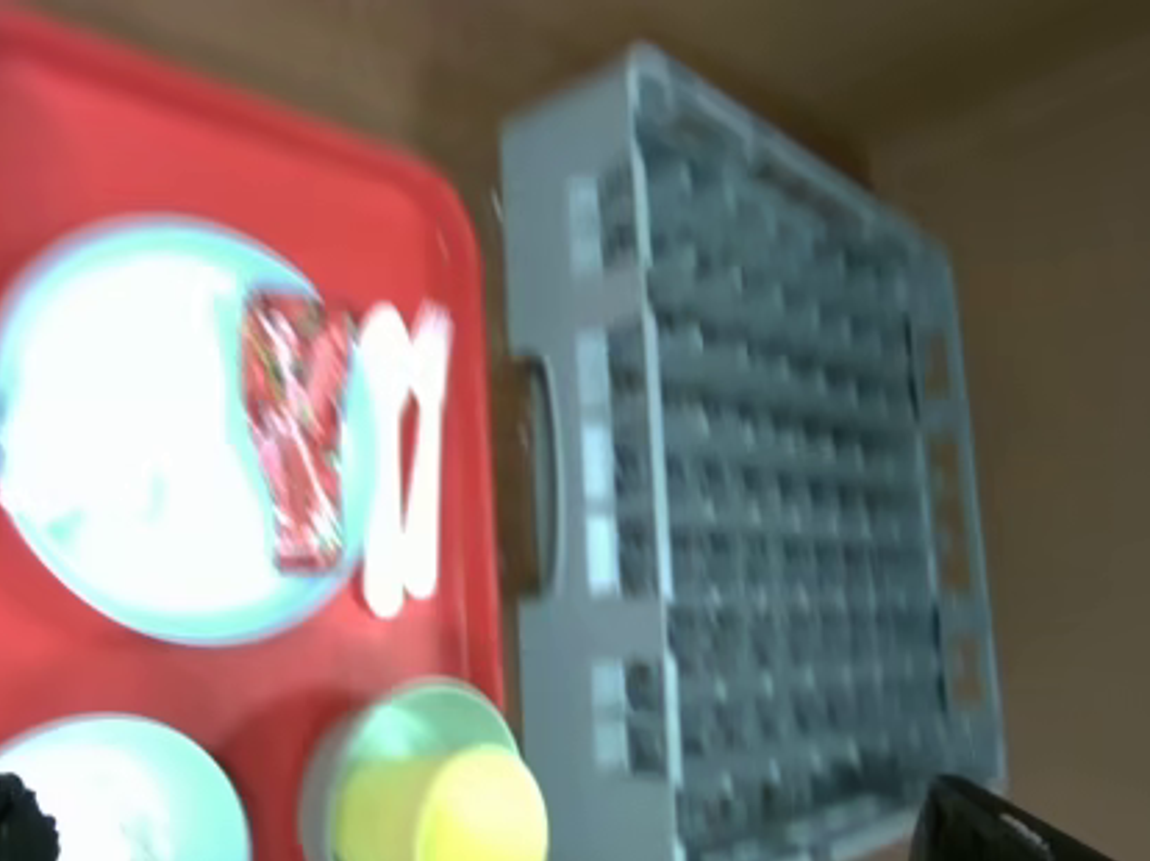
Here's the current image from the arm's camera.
Prompt: If the robot picked up the yellow cup, would it need to carry it left or right to reach the red tray at x=81, y=137?
Response: left

Prompt: In camera-relative terms, what left/right, up/down and forward/back movement carries the red tray at x=81, y=137 to the position of the light blue plate at x=151, y=542? (in metres) Roughly is fine.
Response: right: 0.03 / down: 0.18 / back: 0.00

Prompt: In the picture, is the yellow cup further left or further right than the red wrapper?
Response: right

Prompt: Is the 0.025 m opening of the gripper too small for the red wrapper?
Response: yes

